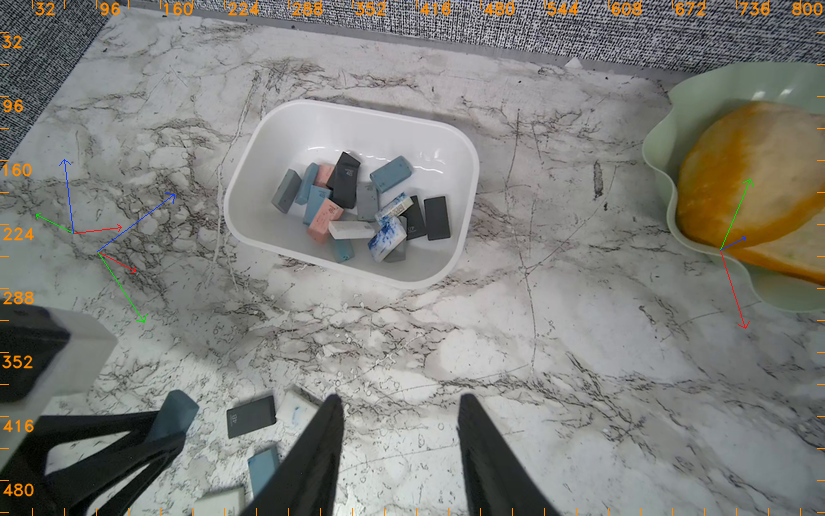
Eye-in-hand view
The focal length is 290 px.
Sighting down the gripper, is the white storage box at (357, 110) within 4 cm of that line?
No
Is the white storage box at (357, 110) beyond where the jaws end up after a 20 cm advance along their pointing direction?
Yes
